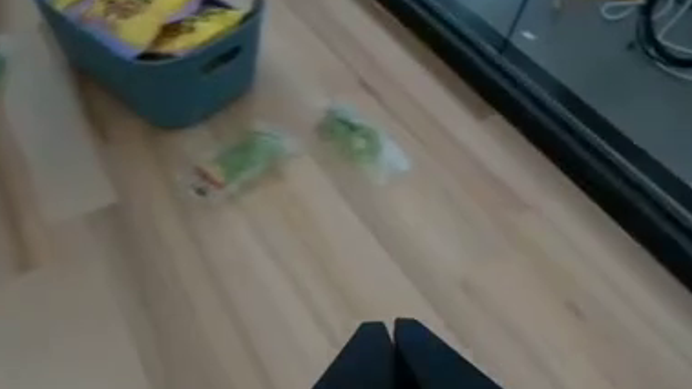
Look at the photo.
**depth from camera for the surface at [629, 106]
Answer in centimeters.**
around 174.7 centimeters

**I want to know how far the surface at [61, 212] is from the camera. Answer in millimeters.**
around 336 millimeters

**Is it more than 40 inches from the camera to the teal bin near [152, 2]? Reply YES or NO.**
NO

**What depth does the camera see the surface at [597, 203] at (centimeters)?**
around 36.5 centimeters

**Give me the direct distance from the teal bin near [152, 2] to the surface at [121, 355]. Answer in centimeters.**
around 22.1 centimeters

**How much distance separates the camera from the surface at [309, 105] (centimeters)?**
around 41.1 centimeters

